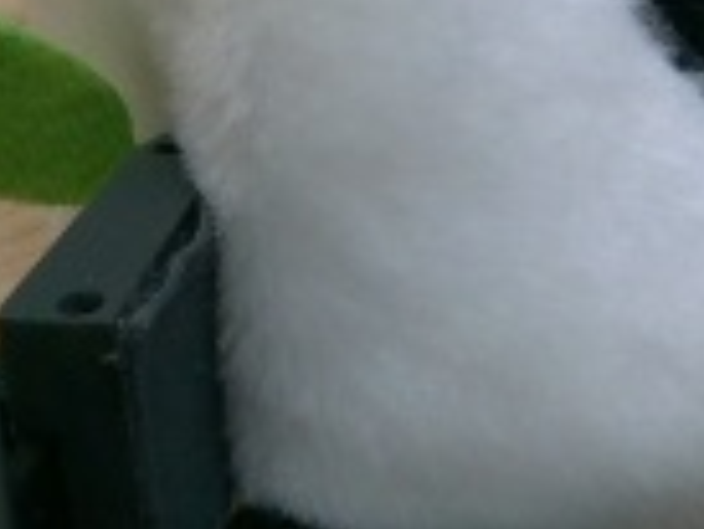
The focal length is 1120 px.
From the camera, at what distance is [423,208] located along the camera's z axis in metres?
0.092

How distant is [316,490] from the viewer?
0.090 m

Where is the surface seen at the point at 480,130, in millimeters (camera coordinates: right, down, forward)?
(10, -11, 89)

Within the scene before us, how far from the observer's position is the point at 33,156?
0.419ft

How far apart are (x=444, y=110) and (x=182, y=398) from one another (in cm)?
3.0

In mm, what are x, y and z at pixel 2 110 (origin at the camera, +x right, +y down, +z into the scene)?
(-37, -17, 124)

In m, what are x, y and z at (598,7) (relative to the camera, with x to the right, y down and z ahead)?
(0.020, -0.021, 0.087)

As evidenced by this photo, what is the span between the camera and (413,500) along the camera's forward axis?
0.098 metres

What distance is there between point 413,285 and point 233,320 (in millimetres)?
15

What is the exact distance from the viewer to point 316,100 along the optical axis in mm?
94

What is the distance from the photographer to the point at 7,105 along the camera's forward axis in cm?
12.3

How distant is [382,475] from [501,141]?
0.031 m

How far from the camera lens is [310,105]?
9.5 centimetres

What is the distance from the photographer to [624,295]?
0.087 meters

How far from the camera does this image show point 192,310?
0.273ft
